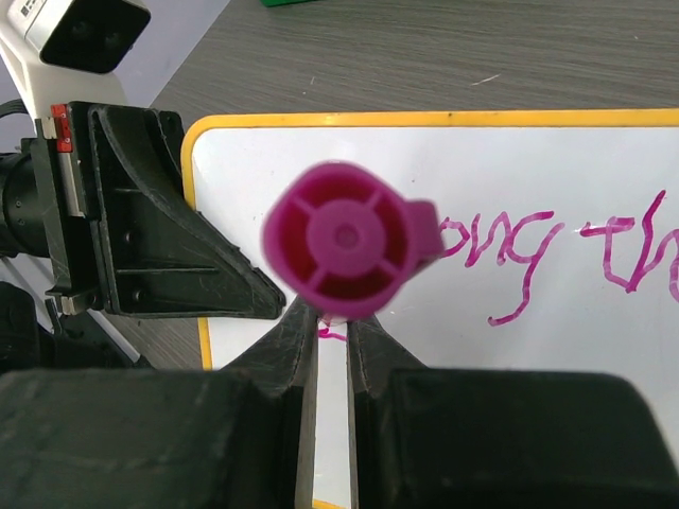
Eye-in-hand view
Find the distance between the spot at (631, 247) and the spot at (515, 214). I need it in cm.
About 4.2cm

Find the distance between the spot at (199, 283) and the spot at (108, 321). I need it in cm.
About 28.9cm

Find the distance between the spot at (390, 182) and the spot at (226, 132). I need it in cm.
About 7.9cm

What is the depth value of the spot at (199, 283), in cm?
About 20.5cm

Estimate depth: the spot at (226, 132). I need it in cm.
About 18.9cm

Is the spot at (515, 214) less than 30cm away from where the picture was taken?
Yes

